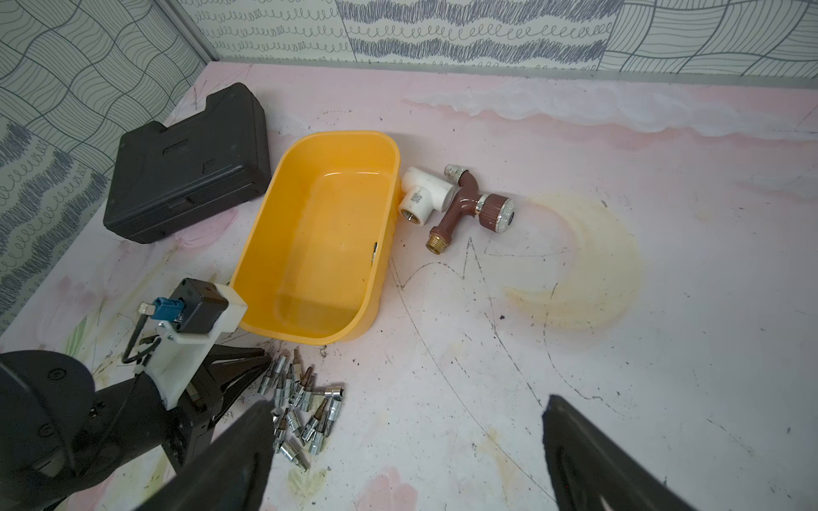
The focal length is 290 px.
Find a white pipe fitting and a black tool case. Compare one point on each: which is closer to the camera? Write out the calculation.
White pipe fitting: pixel (430, 194), depth ≈ 34.4 cm
Black tool case: pixel (188, 169), depth ≈ 40.7 cm
Comparison: 34.4 < 40.7
Answer: white pipe fitting
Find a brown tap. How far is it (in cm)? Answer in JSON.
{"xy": [492, 208], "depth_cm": 31.5}
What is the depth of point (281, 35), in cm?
56.3
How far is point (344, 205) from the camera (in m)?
0.400
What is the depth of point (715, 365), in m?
0.251
